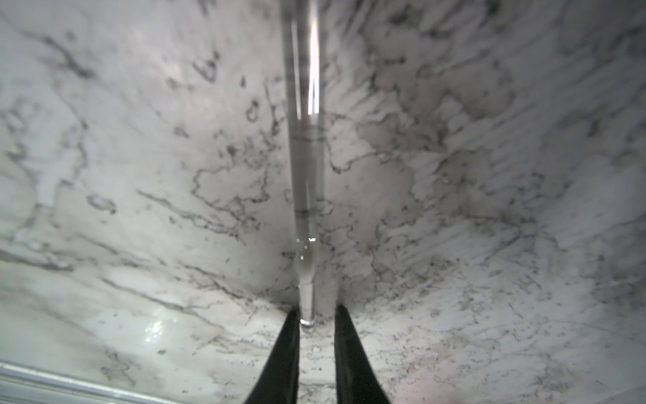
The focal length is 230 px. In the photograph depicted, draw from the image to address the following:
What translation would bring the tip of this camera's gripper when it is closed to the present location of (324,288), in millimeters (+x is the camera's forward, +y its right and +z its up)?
(-8, 5, 17)

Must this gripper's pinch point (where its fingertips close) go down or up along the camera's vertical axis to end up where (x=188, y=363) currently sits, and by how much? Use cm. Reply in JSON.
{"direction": "down", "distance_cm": 2.8}

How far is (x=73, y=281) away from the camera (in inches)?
2.87

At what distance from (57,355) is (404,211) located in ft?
0.506

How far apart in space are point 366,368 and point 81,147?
88 mm

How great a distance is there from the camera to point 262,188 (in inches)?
2.32

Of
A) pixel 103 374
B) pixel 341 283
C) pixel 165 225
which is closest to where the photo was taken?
pixel 165 225

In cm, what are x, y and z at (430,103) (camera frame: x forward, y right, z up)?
(5.0, 2.6, 1.9)

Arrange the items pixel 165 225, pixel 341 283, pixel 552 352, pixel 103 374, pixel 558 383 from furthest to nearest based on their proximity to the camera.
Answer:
pixel 558 383, pixel 552 352, pixel 103 374, pixel 341 283, pixel 165 225

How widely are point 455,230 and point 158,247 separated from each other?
0.306 feet

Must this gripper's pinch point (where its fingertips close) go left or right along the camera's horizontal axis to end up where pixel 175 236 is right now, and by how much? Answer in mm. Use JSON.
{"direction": "left", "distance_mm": 39}

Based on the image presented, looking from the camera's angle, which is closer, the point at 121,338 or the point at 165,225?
the point at 165,225

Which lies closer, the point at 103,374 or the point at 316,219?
the point at 316,219

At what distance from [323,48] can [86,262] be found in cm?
8.8

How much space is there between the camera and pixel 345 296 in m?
0.091

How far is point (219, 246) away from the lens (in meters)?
0.069

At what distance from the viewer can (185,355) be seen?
107 millimetres

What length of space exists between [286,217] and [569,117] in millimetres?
75

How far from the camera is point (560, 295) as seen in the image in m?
0.105

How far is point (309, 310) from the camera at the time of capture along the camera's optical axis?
94 mm

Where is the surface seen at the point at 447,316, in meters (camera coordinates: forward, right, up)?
(0.107, 0.064, -0.054)

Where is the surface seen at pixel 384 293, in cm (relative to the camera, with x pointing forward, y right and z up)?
(9.2, 2.9, -3.8)

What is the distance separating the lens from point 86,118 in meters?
0.046

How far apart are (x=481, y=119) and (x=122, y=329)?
139 millimetres

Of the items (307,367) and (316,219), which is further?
(307,367)

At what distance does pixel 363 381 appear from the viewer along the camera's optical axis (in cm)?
6.0

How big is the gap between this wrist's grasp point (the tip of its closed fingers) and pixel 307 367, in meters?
0.053
